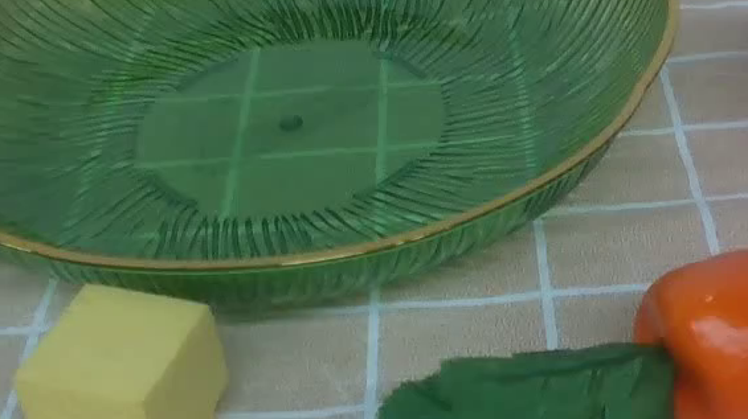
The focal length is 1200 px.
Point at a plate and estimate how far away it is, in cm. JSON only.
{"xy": [286, 73], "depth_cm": 43.3}
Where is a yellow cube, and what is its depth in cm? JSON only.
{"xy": [121, 380], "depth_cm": 27.2}
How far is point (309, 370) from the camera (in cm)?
31.9
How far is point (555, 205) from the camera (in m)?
0.363
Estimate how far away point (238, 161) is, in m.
0.393
